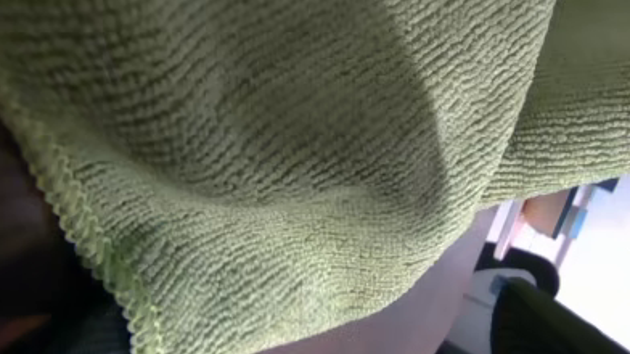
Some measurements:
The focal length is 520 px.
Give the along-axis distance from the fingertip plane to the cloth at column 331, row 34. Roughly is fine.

2 centimeters.

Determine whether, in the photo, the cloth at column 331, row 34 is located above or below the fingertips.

Above.

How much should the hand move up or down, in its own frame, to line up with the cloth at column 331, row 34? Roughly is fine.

Up 4 centimeters.

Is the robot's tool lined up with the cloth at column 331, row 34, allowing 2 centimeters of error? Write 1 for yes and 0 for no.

0

